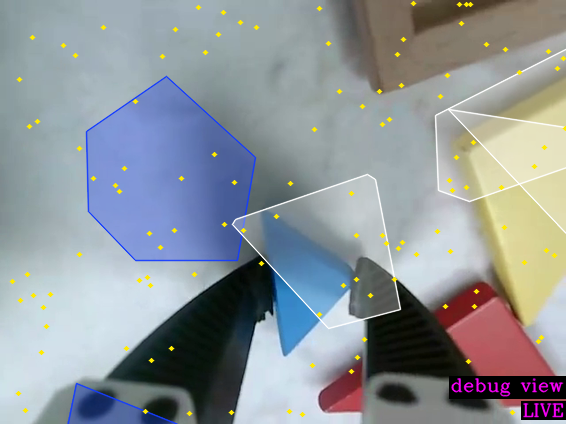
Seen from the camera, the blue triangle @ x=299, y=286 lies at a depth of 4 inches.
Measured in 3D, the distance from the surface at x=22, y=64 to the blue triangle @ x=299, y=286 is 3 inches.
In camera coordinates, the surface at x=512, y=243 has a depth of 5 inches.
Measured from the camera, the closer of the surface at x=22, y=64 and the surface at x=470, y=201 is the surface at x=22, y=64.
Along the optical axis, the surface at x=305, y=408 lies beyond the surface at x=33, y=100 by 2 inches.
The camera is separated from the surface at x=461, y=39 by 4 inches.
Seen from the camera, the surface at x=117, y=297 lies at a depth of 4 inches.
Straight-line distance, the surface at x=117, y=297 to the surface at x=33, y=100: 2 inches.
